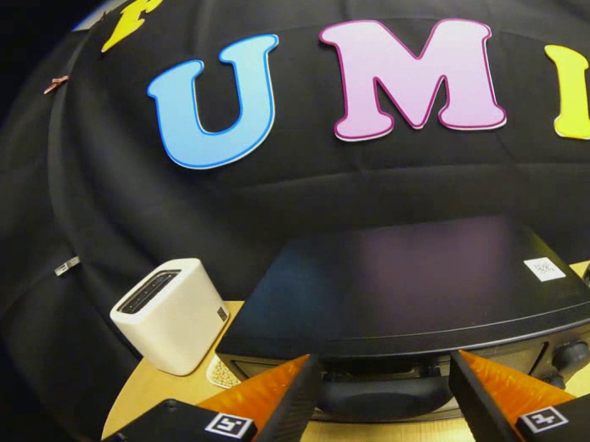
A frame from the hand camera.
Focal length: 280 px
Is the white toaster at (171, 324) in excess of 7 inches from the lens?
Yes.
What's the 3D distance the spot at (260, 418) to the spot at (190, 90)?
27.2 inches.
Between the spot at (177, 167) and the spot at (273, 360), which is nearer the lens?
The spot at (273, 360).
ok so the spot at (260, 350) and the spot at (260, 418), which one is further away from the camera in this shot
The spot at (260, 350).
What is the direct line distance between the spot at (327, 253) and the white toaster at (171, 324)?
11.0 inches.
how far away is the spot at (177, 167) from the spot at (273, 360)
23.4 inches.
